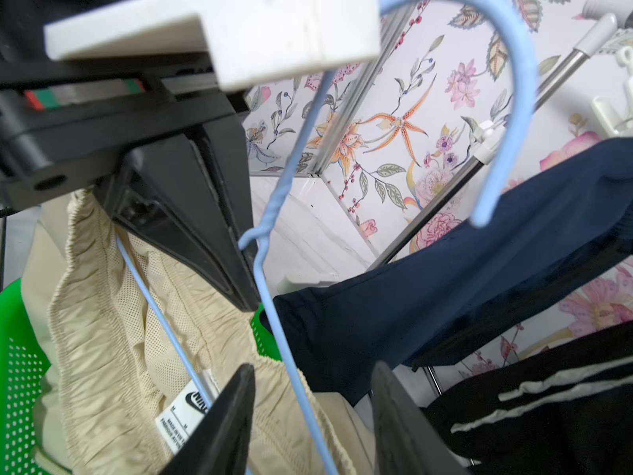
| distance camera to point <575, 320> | 0.506 metres |
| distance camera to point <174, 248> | 0.125 metres |
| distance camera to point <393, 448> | 0.077 metres |
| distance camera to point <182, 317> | 0.176 metres |
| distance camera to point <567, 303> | 0.511 metres |
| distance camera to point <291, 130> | 0.764 metres |
